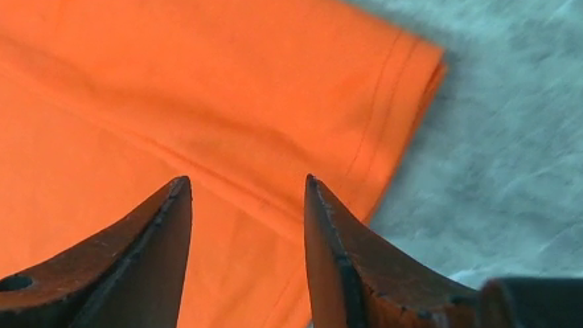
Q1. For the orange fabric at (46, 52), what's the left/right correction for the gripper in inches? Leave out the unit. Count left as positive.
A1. +4.1

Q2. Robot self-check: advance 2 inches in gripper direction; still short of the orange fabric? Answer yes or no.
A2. Yes

